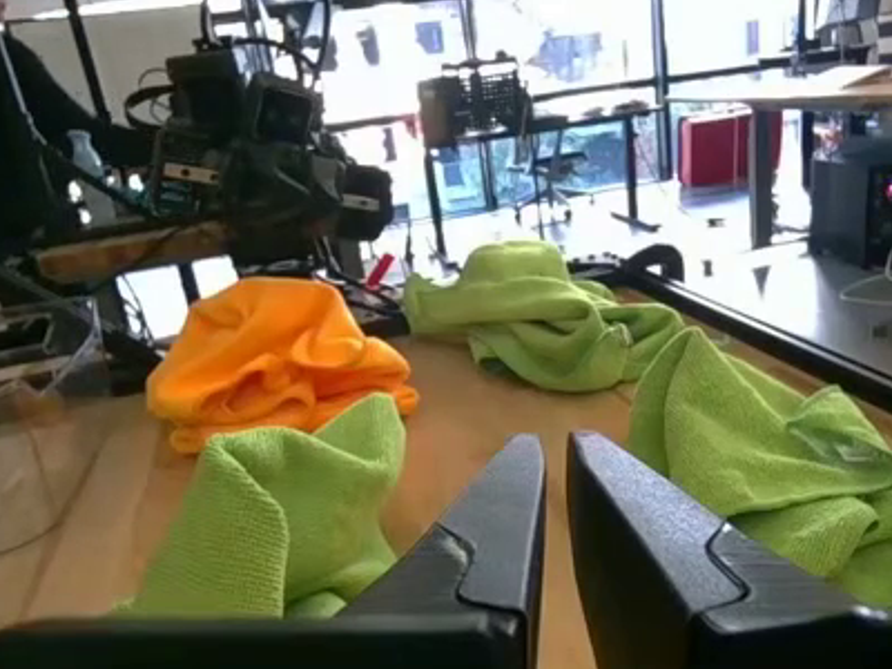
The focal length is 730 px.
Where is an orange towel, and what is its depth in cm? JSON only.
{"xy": [273, 362], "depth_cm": 54.0}
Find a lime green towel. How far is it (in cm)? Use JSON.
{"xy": [273, 551], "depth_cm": 24.3}
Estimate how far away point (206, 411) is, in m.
0.515
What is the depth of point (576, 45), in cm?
378.0
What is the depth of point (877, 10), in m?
3.402
